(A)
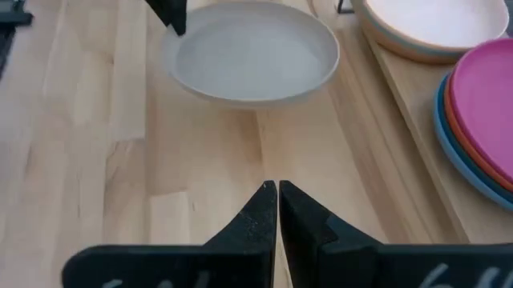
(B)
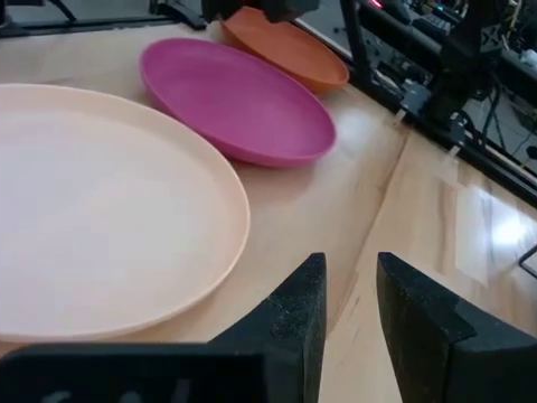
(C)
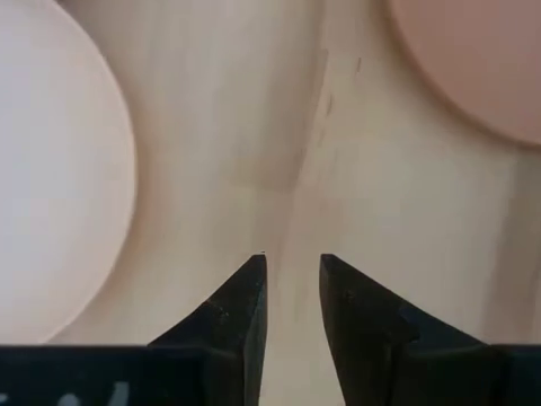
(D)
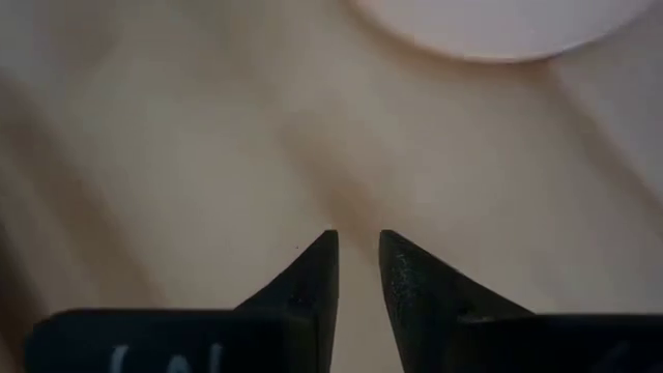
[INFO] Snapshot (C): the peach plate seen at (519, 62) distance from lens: 7.0 inches
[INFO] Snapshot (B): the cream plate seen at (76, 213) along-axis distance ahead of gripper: 3.6 inches
